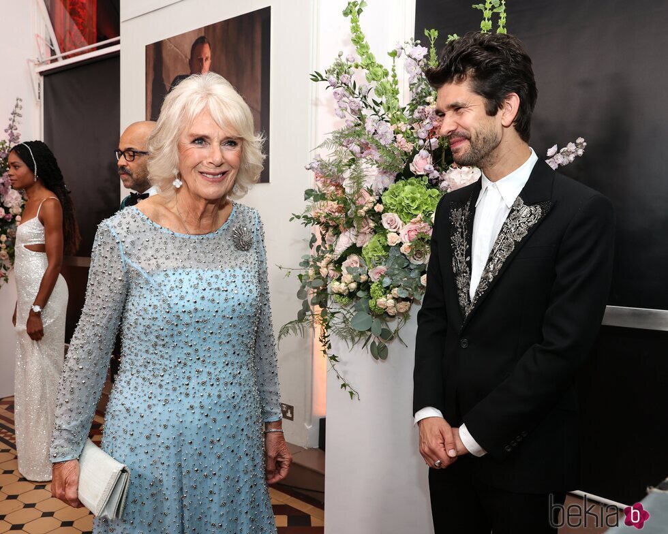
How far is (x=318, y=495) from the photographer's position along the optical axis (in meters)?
3.54

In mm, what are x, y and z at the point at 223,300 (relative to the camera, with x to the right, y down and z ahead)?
(-315, 94, 1643)

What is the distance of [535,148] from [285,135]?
69.4 inches

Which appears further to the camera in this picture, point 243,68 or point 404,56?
point 243,68

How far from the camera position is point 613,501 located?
8.43ft

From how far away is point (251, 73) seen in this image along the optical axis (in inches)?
163

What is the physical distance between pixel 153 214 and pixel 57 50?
5424mm

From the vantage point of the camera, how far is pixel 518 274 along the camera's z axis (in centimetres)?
158

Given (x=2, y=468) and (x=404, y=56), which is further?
(x=2, y=468)

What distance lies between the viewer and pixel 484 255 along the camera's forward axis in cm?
172

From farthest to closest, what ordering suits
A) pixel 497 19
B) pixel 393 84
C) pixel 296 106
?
pixel 296 106 → pixel 497 19 → pixel 393 84

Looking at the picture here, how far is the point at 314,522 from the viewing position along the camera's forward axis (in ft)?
10.7

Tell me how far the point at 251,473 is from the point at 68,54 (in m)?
5.57

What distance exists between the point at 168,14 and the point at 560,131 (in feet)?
11.5

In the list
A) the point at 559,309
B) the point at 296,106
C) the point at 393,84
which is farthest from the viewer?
the point at 296,106

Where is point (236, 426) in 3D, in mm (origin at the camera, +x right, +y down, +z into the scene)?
(-286, 467, 1687)

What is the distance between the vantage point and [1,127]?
5.82 meters

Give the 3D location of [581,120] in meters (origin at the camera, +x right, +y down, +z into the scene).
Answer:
(1.11, -0.65, 2.58)

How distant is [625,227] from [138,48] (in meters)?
4.30

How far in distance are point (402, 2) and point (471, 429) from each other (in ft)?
8.39

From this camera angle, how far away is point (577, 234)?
59.6 inches

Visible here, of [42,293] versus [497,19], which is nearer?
[497,19]

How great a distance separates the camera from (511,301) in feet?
5.24
